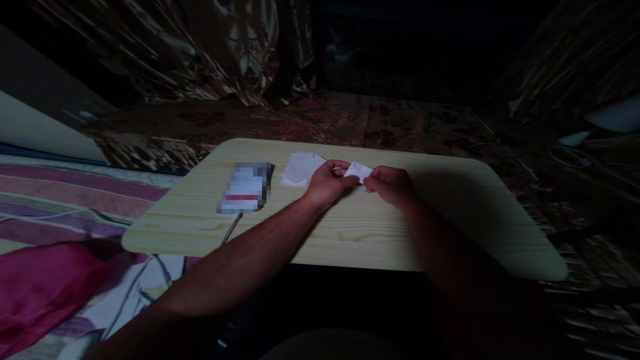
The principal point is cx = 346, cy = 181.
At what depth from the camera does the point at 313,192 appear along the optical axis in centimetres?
26.4

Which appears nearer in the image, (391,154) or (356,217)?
(356,217)

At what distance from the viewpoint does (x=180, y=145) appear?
726 millimetres

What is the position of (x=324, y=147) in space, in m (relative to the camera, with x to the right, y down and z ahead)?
(-0.065, -0.133, 0.470)

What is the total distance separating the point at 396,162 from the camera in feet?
1.403

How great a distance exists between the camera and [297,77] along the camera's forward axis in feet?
3.122

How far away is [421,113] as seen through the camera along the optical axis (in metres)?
1.108

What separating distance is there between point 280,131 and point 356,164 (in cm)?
68.6

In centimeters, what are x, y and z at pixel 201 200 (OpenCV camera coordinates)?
(-27.9, 4.9, 30.4)

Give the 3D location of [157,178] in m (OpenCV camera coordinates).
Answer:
(-0.869, -0.014, 0.727)

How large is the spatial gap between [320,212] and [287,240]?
0.077 metres

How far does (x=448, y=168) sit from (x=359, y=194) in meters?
0.269

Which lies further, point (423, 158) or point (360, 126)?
point (360, 126)

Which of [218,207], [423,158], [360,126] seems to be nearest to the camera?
[218,207]

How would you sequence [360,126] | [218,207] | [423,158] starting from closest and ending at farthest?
1. [218,207]
2. [423,158]
3. [360,126]

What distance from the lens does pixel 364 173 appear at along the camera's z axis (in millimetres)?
308

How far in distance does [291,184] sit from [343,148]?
0.210 m

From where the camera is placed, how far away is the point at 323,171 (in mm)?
292

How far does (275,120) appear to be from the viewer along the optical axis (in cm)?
88.3

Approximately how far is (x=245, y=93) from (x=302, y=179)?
0.972 metres

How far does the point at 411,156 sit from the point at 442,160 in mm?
93

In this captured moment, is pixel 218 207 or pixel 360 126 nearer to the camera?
pixel 218 207

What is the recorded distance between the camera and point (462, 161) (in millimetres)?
480
